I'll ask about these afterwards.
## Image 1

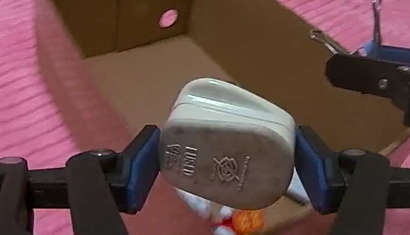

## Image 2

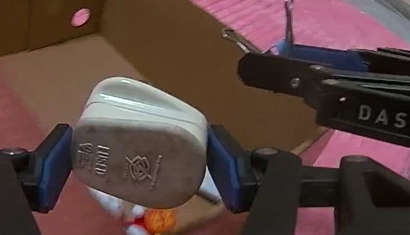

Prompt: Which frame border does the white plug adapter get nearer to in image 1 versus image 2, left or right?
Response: right

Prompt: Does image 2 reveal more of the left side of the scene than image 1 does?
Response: no

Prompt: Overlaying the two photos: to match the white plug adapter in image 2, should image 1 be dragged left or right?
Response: left

